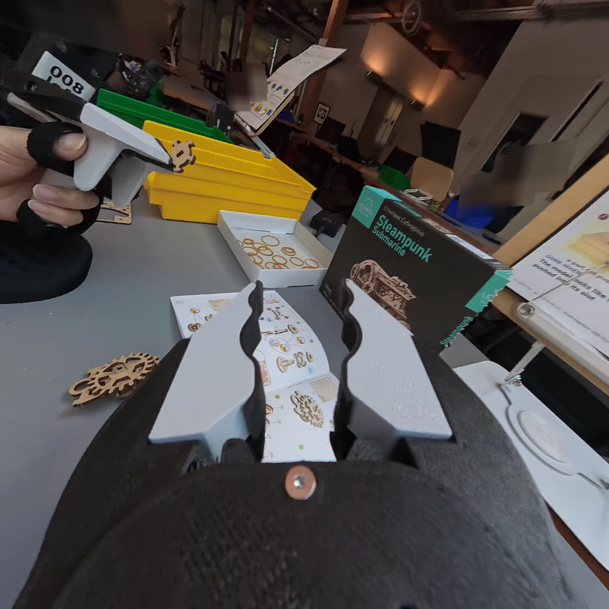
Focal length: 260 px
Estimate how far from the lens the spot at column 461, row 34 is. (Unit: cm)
428.6
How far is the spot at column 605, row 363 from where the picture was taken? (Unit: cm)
21.4
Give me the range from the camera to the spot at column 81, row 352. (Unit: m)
0.220
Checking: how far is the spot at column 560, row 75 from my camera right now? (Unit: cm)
327.8
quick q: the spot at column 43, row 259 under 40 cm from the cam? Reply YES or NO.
YES
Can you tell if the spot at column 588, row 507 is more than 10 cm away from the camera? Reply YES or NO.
YES
